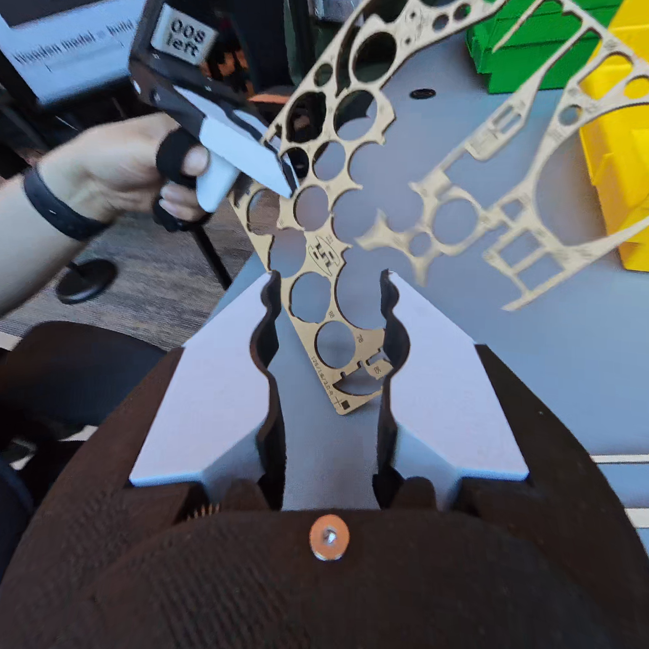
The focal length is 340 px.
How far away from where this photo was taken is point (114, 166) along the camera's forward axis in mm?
244

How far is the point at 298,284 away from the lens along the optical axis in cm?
25.2

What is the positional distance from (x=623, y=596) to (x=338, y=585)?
0.040 metres

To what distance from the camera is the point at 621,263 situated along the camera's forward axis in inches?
8.30

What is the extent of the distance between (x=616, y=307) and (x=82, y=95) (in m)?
0.668

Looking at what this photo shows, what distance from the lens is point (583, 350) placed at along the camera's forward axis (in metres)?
0.184

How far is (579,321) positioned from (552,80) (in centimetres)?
35.7

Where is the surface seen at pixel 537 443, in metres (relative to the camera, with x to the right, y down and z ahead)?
(0.042, 0.023, 0.068)

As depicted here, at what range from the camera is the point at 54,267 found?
30.3cm

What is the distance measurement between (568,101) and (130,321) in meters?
1.446

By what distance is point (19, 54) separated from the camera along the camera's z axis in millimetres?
418

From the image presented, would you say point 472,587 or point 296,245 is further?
point 296,245

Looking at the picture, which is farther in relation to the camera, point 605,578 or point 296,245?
point 296,245

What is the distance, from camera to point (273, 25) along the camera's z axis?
0.840m

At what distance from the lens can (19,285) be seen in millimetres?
292

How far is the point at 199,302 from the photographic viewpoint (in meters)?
1.306

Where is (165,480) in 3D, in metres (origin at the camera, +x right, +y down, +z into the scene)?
(-0.029, 0.028, 0.065)

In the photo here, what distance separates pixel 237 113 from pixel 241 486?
0.811 feet

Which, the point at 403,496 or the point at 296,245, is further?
the point at 296,245

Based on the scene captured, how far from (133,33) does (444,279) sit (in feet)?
1.840

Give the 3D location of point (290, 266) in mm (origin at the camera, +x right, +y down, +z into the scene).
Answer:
(-26, -47, 264)
